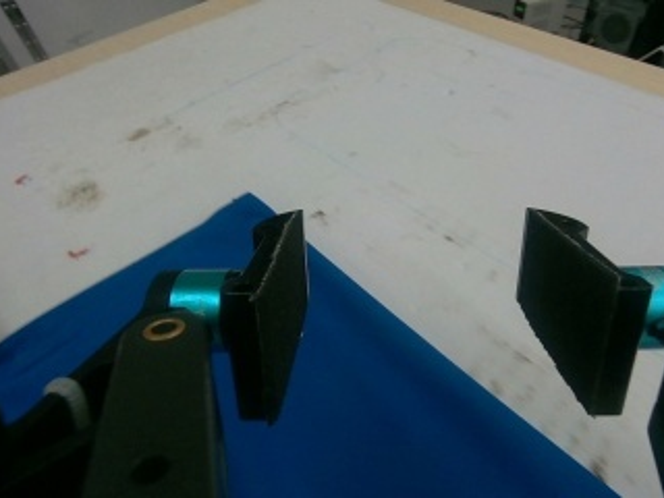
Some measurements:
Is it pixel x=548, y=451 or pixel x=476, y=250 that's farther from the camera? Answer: pixel x=476, y=250
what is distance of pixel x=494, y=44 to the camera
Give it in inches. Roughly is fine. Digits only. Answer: 15
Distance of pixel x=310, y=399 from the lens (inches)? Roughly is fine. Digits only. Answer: 7
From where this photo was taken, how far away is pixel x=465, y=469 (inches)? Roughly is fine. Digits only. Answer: 6
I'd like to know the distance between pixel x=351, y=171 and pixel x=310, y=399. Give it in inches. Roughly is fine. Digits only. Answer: 6
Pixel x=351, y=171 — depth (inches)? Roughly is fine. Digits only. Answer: 11
